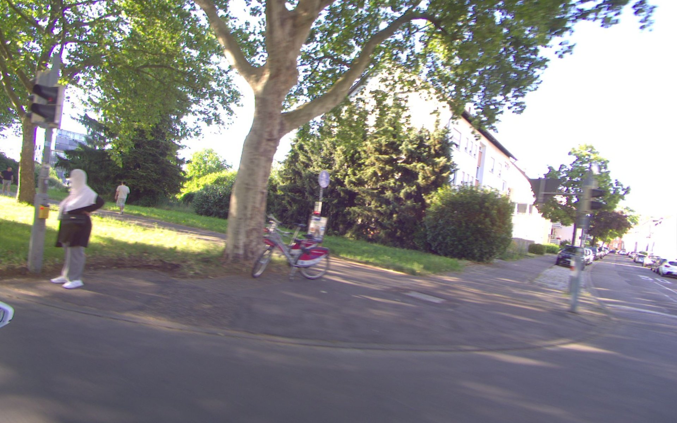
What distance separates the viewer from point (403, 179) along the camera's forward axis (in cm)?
2154

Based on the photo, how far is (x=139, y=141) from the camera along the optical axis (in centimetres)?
3546

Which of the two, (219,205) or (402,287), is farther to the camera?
(219,205)

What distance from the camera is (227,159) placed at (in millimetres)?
75727

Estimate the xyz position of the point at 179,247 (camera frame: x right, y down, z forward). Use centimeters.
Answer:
(-407, 66, 881)

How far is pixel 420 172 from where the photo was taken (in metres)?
21.3

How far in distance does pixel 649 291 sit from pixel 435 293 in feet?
45.5

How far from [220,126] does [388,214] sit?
10736 millimetres

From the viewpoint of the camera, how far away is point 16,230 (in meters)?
8.75

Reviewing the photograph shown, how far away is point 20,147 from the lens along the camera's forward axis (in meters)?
14.8

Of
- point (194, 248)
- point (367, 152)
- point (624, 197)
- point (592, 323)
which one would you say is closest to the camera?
point (592, 323)

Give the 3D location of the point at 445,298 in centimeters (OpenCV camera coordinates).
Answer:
(232, 165, 766)

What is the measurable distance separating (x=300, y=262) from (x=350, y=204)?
17386 mm

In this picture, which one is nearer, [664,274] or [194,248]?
[194,248]

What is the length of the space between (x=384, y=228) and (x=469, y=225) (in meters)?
5.64

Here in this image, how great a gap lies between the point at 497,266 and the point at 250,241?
45.9 ft

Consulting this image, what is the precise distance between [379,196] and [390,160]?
2364mm

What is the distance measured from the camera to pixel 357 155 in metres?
23.4

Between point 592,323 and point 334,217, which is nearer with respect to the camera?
point 592,323

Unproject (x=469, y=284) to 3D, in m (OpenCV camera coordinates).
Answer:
(3.76, 1.78, 10.13)

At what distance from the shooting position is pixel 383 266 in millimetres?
10887

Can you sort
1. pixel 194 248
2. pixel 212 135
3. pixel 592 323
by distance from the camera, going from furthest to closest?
pixel 212 135 > pixel 194 248 > pixel 592 323

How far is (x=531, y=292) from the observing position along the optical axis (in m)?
10.4
